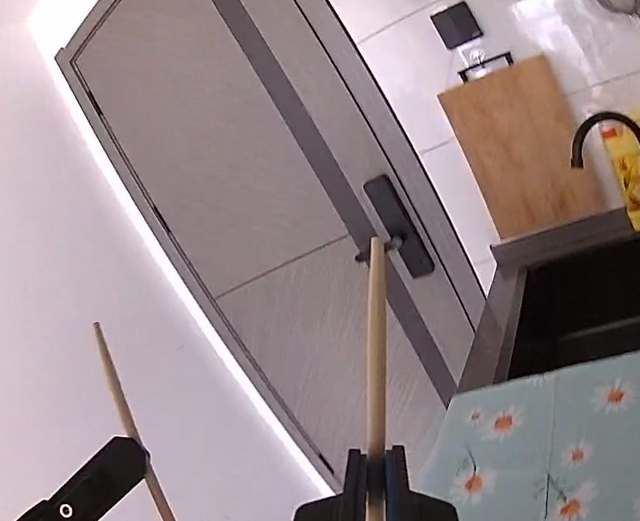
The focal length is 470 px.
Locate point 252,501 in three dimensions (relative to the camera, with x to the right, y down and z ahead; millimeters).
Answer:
(-262, 852, 1529)

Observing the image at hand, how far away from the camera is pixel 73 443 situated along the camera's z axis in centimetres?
115.4

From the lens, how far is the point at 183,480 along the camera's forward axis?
1.37m

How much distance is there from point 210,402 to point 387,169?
995 mm

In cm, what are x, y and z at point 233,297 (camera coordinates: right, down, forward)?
(-28.8, 11.7, 155.0)

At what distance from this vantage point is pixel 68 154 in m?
1.44

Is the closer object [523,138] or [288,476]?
[523,138]

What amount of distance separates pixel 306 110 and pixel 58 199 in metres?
0.86

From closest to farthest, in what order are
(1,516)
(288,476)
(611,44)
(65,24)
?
1. (611,44)
2. (1,516)
3. (65,24)
4. (288,476)

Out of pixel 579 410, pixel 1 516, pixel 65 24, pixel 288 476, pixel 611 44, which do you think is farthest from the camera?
pixel 288 476

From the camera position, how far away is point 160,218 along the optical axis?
1.54m

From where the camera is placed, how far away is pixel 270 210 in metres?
1.34

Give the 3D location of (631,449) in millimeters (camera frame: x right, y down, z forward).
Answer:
(328, 188, 388)

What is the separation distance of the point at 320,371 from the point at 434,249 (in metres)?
0.60

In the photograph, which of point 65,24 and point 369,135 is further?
point 65,24

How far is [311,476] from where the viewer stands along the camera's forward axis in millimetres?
1768

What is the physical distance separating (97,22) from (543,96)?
1.35 m

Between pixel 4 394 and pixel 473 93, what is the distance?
1382mm

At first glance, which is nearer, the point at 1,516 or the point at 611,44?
the point at 611,44

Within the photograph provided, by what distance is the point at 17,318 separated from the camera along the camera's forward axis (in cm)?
115.5

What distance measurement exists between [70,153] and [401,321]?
1242 mm

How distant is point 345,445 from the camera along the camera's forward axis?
1631 mm

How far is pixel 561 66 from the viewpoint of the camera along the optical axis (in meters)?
0.83
